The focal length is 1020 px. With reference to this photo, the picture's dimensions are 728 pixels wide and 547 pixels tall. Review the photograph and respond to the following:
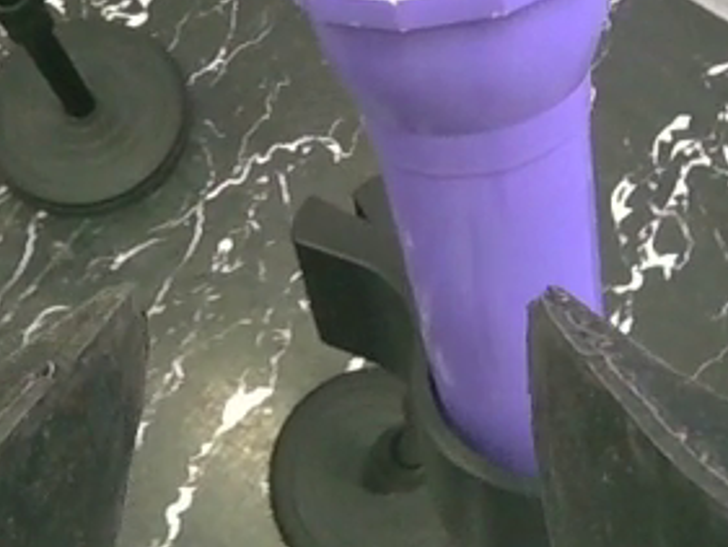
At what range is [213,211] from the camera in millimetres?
550

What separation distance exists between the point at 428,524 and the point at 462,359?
336 millimetres

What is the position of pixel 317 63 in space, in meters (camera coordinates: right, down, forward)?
(-0.027, -0.121, 0.576)

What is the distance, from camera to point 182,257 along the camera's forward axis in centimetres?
54.3

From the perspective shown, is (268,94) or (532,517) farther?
(268,94)

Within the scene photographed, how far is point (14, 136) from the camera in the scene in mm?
538

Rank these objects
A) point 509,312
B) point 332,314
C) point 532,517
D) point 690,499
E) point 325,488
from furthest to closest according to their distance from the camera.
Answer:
1. point 325,488
2. point 332,314
3. point 532,517
4. point 509,312
5. point 690,499

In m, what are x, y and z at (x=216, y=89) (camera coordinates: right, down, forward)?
(-0.084, -0.104, 0.568)

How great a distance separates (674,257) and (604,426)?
47.6 centimetres

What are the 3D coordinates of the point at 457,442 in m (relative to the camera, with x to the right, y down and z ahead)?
(0.018, 0.033, 0.203)

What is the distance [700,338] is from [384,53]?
17.93 inches

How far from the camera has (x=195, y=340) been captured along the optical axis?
0.532 m

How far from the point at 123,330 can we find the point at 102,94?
44.0 centimetres

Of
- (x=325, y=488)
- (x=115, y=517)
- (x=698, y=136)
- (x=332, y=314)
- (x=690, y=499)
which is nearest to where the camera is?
(x=690, y=499)

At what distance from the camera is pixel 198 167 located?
55.6 cm

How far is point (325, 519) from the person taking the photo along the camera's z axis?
1.645ft

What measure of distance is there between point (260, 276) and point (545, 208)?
39.3 cm

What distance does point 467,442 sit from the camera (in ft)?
0.667

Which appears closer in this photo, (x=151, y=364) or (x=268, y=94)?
(x=151, y=364)

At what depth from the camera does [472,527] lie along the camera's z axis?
0.691 feet

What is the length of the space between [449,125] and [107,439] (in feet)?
0.204

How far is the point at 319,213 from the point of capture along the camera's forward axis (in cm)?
23.7

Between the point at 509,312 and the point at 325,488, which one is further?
the point at 325,488
